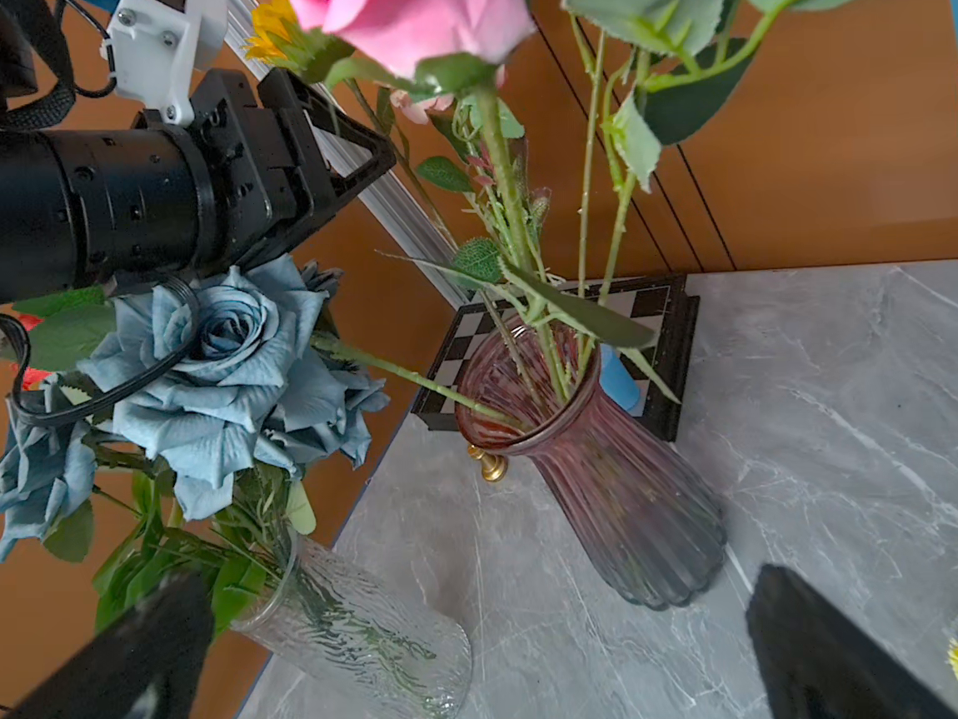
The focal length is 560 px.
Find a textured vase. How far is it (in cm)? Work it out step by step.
Location: (643, 511)
Endpoints: (482, 344), (713, 580)
Apparent size = √((713 - 482)² + (580 - 344)²) = 330 px
Actual size ≈ 22.3 cm
Depth = focal length · actual size / apparent size = 560 · 22.3 / 330 = 37.8 cm
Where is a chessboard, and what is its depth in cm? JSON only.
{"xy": [655, 299], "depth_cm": 56.7}
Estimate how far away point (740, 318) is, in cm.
53.6
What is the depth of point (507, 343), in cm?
36.6
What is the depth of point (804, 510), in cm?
39.9
